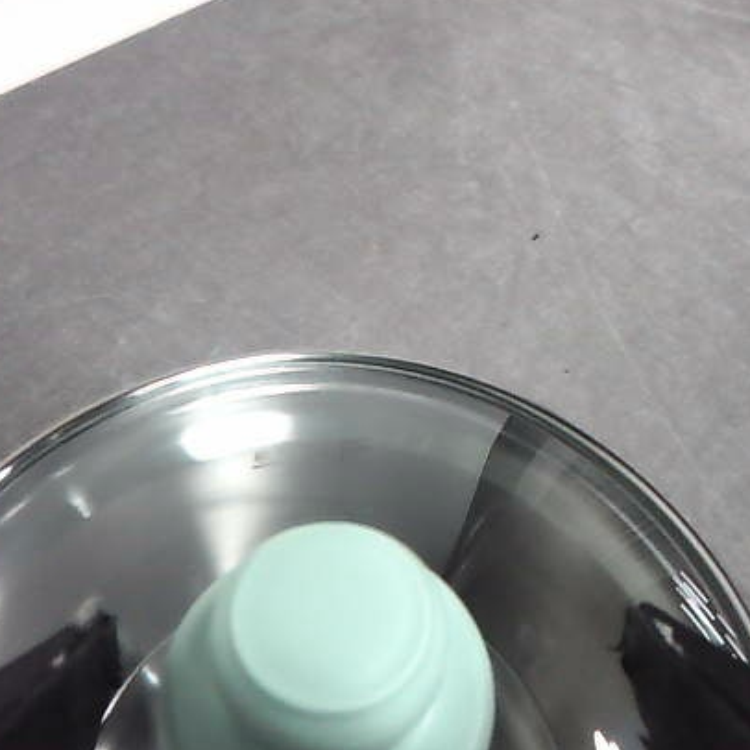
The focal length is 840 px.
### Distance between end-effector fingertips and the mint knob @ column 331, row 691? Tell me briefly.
0.020 m, roughly.

